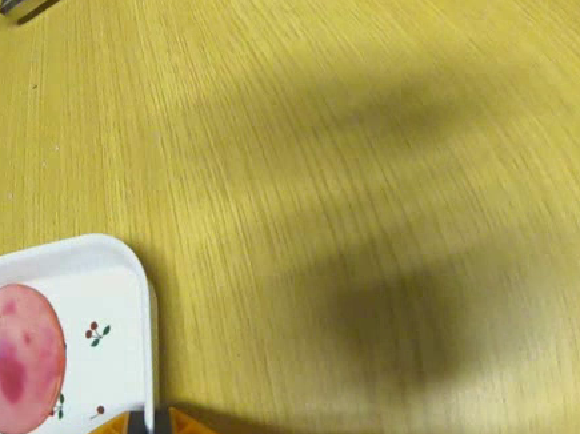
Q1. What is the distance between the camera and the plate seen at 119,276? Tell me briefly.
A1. 179mm.

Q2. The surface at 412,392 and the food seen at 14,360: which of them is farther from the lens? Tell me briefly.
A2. The food seen at 14,360 is deeper.

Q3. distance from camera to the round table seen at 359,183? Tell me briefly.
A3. Maybe 175mm.

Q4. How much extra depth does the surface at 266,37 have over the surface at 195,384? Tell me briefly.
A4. Something like 46mm.

